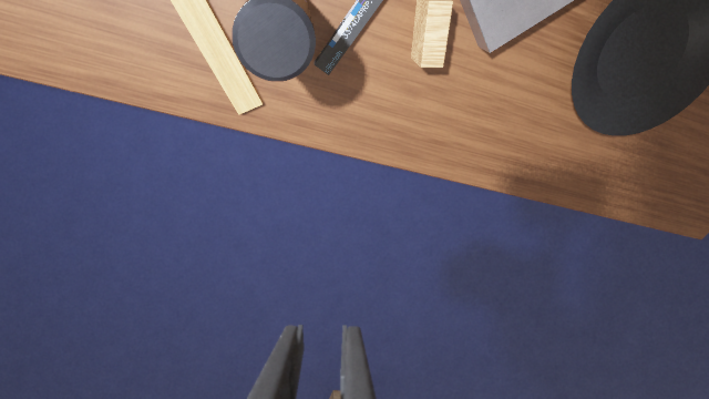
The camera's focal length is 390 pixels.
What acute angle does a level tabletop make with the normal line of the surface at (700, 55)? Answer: 65 deg
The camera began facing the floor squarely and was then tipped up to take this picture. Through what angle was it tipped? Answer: 34 deg
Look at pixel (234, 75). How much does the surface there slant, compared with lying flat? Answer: 0 deg
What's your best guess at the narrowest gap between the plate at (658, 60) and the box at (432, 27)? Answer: 5.8 inches
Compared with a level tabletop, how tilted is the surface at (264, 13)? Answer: 0 deg
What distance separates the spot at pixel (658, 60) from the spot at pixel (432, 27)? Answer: 11.0 inches
